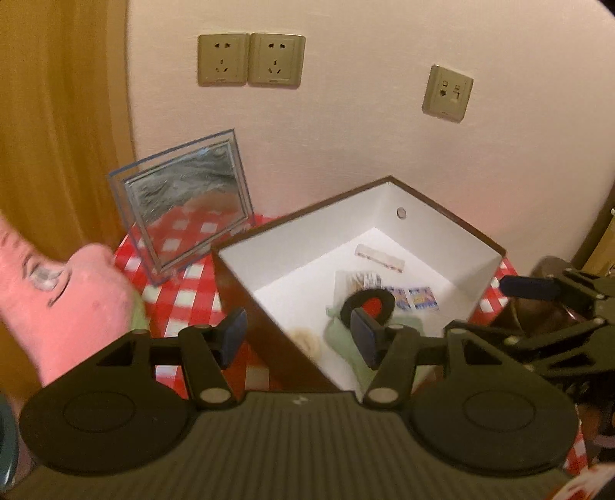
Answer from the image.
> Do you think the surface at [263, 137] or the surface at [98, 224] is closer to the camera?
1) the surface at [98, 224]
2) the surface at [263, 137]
1
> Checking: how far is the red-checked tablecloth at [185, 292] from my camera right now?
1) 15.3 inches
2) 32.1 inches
1
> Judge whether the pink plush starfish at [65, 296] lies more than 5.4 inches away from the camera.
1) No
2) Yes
2
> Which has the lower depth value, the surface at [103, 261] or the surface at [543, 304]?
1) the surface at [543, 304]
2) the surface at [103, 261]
1
